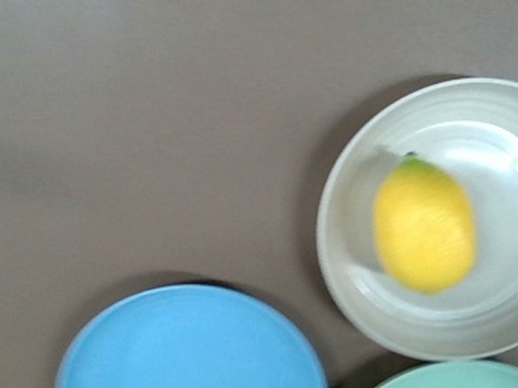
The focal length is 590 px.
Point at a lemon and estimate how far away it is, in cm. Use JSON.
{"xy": [425, 242], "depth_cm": 35.2}
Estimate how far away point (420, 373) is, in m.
0.428
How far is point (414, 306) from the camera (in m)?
0.417
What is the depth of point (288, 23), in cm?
38.1
